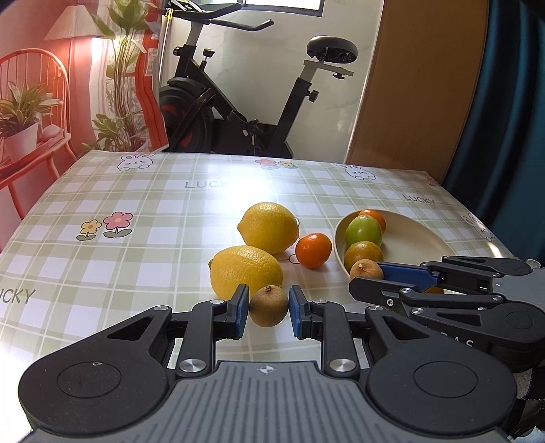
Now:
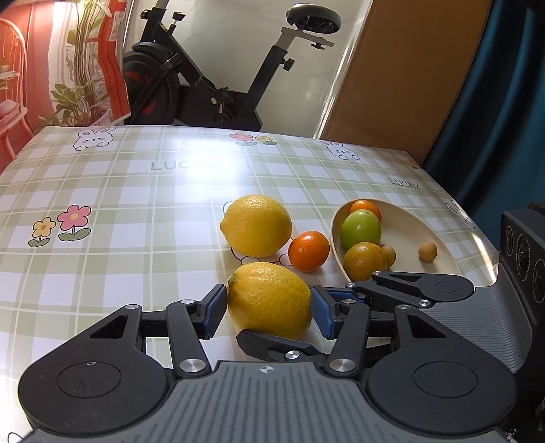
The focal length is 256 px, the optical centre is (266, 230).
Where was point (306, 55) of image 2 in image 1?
[330, 86]
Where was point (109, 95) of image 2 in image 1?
[148, 126]
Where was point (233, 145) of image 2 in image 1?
[258, 169]
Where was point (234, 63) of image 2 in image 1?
[264, 97]
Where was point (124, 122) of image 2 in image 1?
[163, 151]
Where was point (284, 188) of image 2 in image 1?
[300, 203]
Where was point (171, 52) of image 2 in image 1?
[204, 87]
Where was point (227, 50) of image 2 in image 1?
[257, 85]
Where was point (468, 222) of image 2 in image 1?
[485, 232]
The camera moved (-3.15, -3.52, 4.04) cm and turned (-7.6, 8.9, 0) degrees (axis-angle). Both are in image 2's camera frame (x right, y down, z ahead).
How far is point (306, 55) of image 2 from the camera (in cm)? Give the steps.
Match in image 1: (330, 86)
Lens distortion: too large to triangulate
Depth ≈ 103.3 cm
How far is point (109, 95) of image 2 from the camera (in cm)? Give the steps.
Match in image 1: (148, 126)
Lens distortion: too large to triangulate
Depth ≈ 80.5 cm
